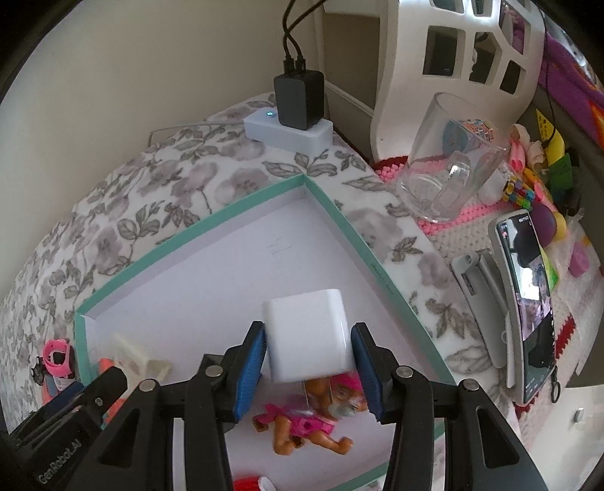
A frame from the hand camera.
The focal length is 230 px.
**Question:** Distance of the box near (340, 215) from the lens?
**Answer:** The camera is 17.8cm from the box near (340, 215).

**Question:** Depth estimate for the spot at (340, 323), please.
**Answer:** 10.7cm, roughly.

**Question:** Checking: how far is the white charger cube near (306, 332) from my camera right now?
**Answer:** 10.6cm or so.

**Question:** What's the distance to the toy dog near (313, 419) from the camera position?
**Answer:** The camera is 11.7cm from the toy dog near (313, 419).

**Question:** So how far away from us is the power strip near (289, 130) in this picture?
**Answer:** Depth: 23.8cm.

